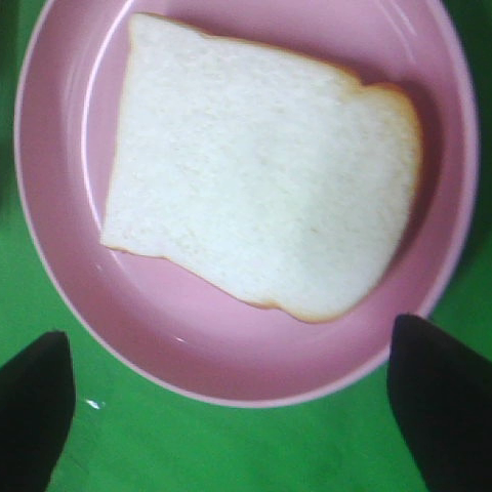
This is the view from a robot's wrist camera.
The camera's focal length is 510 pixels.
Right now, the bread at column 264, row 173 is 9.3 centimeters from the gripper tips.
The lateral shift required before the jaws line up with the plate at column 221, row 351 is 0.3 centimeters to the right.
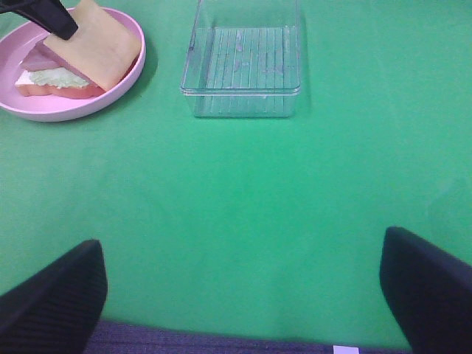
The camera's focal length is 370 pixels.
Right now, the plate at column 40, row 108 is 41.8 centimeters from the gripper tips.
